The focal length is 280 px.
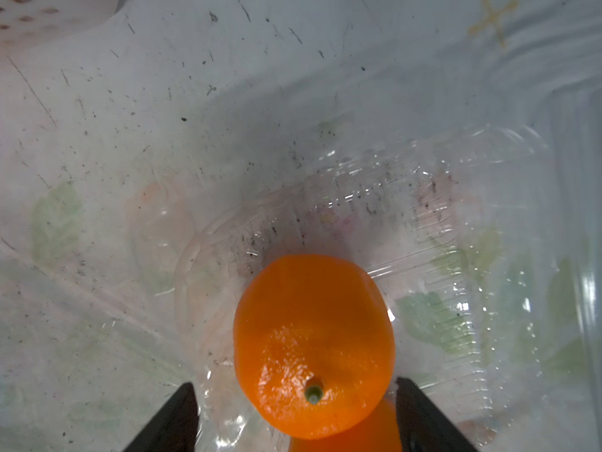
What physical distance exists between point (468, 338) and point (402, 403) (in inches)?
4.14

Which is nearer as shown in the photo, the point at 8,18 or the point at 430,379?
the point at 8,18

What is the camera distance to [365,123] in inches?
6.03

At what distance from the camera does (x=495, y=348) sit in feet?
0.563

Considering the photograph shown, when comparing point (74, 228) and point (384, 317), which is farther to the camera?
point (74, 228)

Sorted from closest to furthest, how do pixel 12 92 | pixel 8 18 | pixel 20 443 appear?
1. pixel 8 18
2. pixel 12 92
3. pixel 20 443

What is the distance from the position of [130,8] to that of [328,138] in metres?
0.121

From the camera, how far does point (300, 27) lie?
5.77 inches

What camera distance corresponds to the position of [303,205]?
0.159 m

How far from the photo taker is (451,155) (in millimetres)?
156

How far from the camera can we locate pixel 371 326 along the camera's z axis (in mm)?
110

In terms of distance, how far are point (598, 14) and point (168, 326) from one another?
27.6 cm

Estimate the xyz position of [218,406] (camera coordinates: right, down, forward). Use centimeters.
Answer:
(-5.3, 10.8, 17.7)

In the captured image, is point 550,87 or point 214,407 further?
point 214,407

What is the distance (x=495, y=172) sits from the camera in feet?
0.515

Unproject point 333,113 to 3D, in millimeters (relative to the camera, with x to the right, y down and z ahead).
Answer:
(17, -56, 152)

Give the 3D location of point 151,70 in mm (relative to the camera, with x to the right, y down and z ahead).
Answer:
(-80, -78, 149)

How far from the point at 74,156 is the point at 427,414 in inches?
7.86

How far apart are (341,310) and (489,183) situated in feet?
0.364

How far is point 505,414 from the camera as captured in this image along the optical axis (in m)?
0.178

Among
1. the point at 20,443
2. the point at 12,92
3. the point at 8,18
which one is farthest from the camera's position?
the point at 20,443

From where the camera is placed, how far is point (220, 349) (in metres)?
0.171

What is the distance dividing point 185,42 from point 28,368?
21.3 cm
